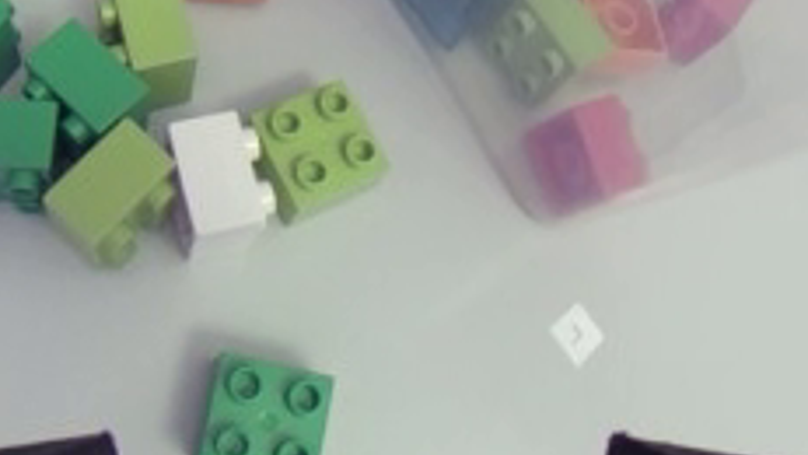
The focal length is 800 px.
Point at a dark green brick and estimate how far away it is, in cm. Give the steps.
Pixel: (271, 418)
Endpoints: (206, 409), (323, 432)
Size in pixels = sqrt((323 - 206)**2 + (432 - 409)**2) = 119 px
True size ~ 3.1 cm
Distance from the camera = focal length * true size / size in pixels = 800 * 3.1 / 119 = 20.8 cm
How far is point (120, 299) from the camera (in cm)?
22.0
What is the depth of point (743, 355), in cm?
27.6
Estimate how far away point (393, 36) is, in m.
0.265
